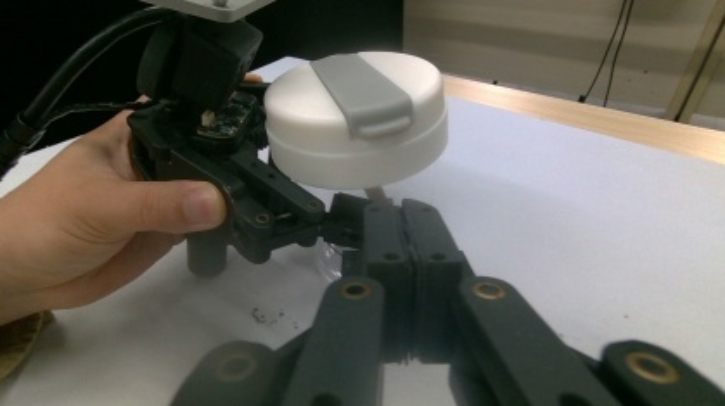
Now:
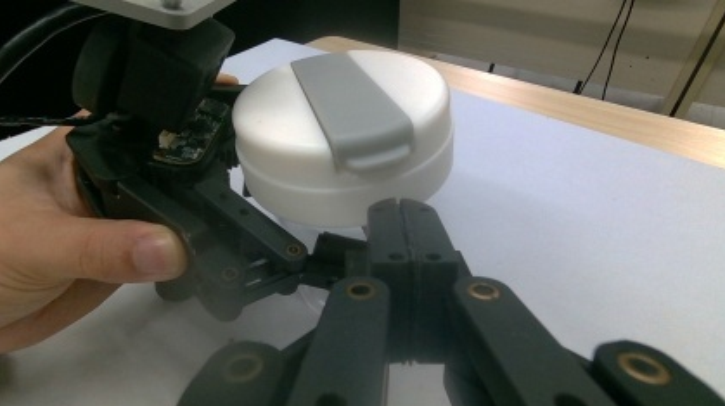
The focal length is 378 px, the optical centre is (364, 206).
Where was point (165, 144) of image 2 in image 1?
[206, 122]
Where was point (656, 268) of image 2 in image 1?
[641, 244]
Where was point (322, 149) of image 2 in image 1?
[339, 120]
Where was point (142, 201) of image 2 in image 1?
[195, 164]
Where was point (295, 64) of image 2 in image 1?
[313, 63]
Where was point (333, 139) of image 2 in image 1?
[347, 111]
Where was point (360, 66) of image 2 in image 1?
[367, 61]
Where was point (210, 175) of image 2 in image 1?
[242, 150]
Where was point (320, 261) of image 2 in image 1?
[336, 217]
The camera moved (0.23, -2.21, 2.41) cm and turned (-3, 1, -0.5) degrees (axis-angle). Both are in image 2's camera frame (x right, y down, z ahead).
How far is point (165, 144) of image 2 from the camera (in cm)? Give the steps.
Same point in image 1: (206, 122)
Lens distortion: small
With the camera's turn undone = (206, 122) rotated by (3, -1, 0.5) degrees = (197, 99)
Parallax in y = 99 - 144 = -45 px
Pixels from centre = 99 - 206 = -107 px
Depth = (focal length * move down - pixels from centre * move ahead) / parallax = (378 * (-2.21) - (-107) * 2.41) / (-45) = (-835.38 - (-257.87)) / (-45) = -577.51 / (-45) = 12.8 cm
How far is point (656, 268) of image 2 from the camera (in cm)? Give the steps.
Same point in image 1: (641, 244)
Lens distortion: small
With the camera's turn undone = (641, 244) rotated by (3, -1, 0.5) degrees = (630, 226)
Parallax in y = 226 - 268 = -42 px
Pixels from centre = 226 - 206 = 20 px
Depth = (focal length * move down - pixels from centre * move ahead) / parallax = (378 * (-2.21) - 20 * 2.41) / (-42) = (-835.38 - 48.2) / (-42) = -883.58 / (-42) = 21.0 cm
